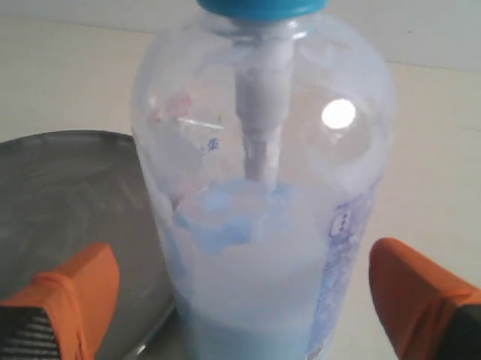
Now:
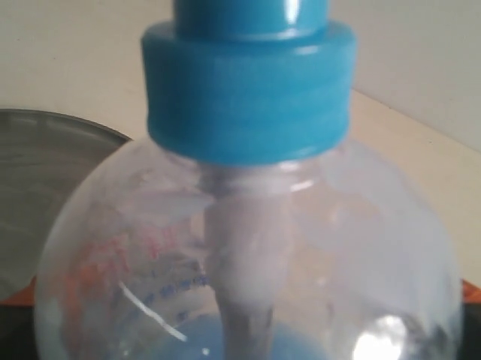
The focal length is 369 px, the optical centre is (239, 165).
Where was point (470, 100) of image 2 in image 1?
[391, 21]
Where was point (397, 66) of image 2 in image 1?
[323, 15]
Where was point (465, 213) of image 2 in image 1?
[412, 107]
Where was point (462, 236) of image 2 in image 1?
[412, 123]
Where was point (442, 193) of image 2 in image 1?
[389, 98]
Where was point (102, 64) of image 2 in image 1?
[79, 89]
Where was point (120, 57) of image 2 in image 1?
[92, 80]
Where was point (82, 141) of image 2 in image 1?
[77, 141]
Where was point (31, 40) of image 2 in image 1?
[16, 88]
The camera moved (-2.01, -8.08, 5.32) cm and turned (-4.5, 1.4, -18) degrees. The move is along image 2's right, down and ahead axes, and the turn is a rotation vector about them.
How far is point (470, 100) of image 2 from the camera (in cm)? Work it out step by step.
In image 1: (391, 21)
Lens distortion: small
With the camera's turn undone = (391, 21) rotated by (4.5, -1.4, 18) degrees = (427, 43)
Shift in y = 43 - 100 = -57 px
Pixels from centre = 43 - 165 = -122 px
Depth = (focal length * move down - pixels from centre * move ahead) / shift = (369 * (-8.08) - (-122) * 5.32) / (-57) = (-2981.52 - (-649.04)) / (-57) = -2332.48 / (-57) = 40.9 cm
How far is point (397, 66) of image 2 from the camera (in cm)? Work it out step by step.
In image 1: (323, 15)
Lens distortion: small
With the camera's turn undone = (323, 15) rotated by (4.5, -1.4, 18) degrees = (364, 15)
Shift in y = 15 - 66 = -51 px
Pixels from centre = 15 - 165 = -150 px
Depth = (focal length * move down - pixels from centre * move ahead) / shift = (369 * (-8.08) - (-150) * 5.32) / (-51) = (-2981.52 - (-798)) / (-51) = -2183.52 / (-51) = 42.8 cm
